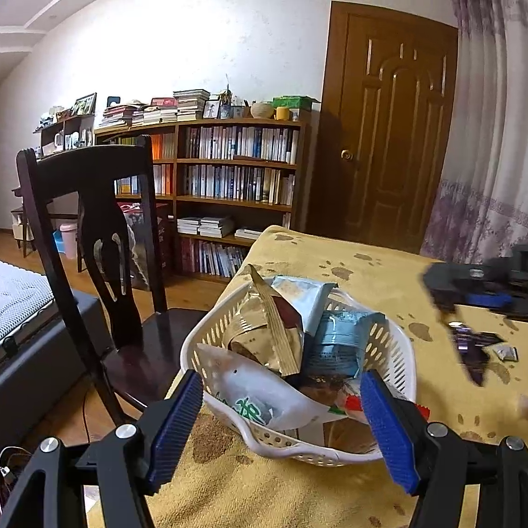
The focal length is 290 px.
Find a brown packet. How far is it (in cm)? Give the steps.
Pixel: (265, 331)
Edges: (238, 310), (303, 333)
Size in the image = √((303 − 238)² + (333 − 310)²) = 69 px
True size ≈ 4.2 cm
Distance = focal length × true size / size in the image = 290 × 4.2 / 69 = 17.7 cm
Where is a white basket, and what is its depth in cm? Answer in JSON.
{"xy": [388, 348], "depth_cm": 25.1}
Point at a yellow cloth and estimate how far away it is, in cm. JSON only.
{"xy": [247, 525], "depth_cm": 14.3}
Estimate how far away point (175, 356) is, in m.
0.701
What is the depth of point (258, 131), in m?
1.473
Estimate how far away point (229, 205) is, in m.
1.818
